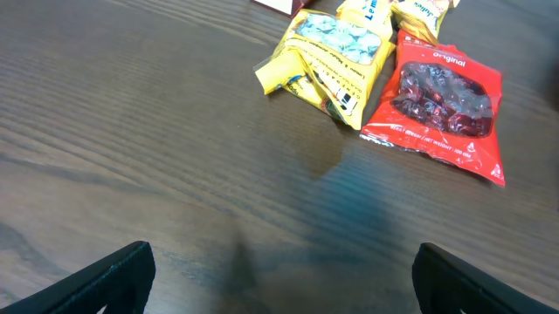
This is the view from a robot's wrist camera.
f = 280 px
Which side of the red packet near (433,118), left or right in the camera view, faces away from the yellow packet near (325,64)?
Answer:
right
After rotating the picture a whole turn, is the red packet near (433,118) on the right or left of the yellow packet near (325,64)?
Answer:
right
Plotting raw top-origin pixel (x, y) centers on a standard y-up chart, which point sits nearer the chart's bottom, the yellow packet near (325,64) or the red packet near (433,118)?
Answer:
the yellow packet
